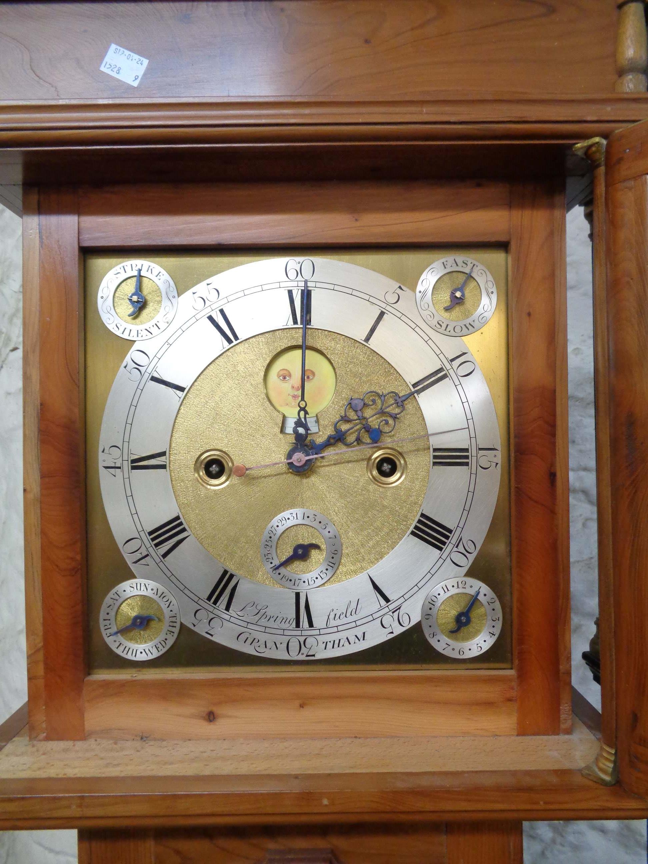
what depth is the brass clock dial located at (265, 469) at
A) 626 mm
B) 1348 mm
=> A)
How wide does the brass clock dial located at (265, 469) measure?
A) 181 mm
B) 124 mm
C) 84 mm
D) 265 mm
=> D)
